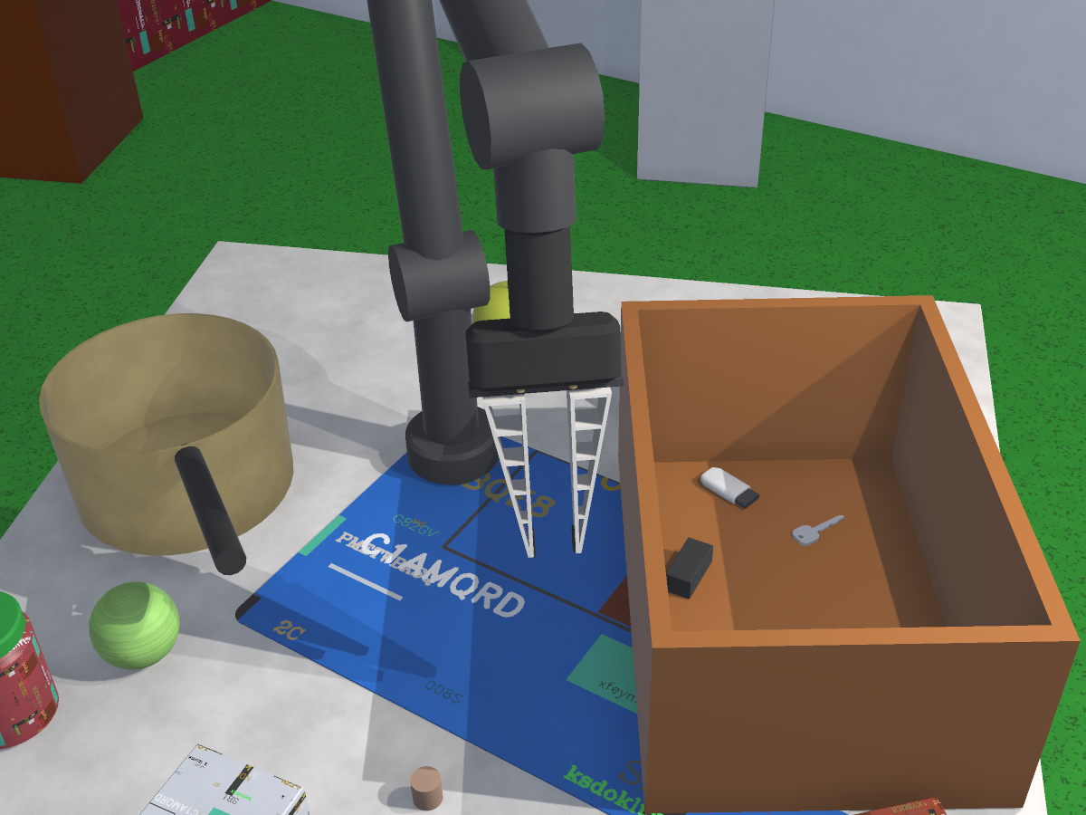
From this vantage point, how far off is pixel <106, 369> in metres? 1.193
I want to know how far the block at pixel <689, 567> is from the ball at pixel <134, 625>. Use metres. 0.431
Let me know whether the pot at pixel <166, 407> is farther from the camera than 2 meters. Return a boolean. False
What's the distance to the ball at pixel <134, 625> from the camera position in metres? 0.977
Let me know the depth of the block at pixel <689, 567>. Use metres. 1.057
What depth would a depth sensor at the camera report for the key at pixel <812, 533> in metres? 1.109
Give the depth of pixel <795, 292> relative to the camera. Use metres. 1.411
